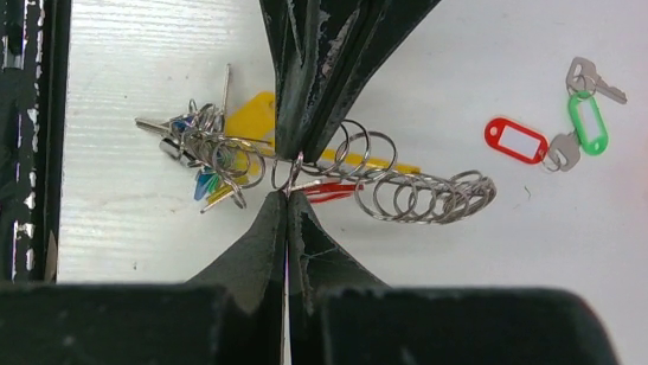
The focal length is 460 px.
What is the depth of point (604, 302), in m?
0.333
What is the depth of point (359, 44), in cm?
12.1
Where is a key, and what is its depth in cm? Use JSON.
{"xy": [582, 78], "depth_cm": 32.8}
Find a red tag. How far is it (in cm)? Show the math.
Location: (513, 140)
Edges: (509, 154), (522, 126)
Size in the image = √((522 − 509)² + (154 − 126)²) = 31 px
True size ≈ 2.1 cm
Depth = focal length × true size ÷ size in the image = 460 × 2.1 ÷ 31 = 31.2 cm
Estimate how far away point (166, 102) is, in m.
0.277
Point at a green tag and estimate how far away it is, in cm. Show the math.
Location: (582, 106)
Edges: (577, 92), (599, 153)
Size in the image = √((599 − 577)² + (153 − 92)²) = 65 px
True size ≈ 4.7 cm
Depth = focal length × true size ÷ size in the image = 460 × 4.7 ÷ 65 = 33.3 cm
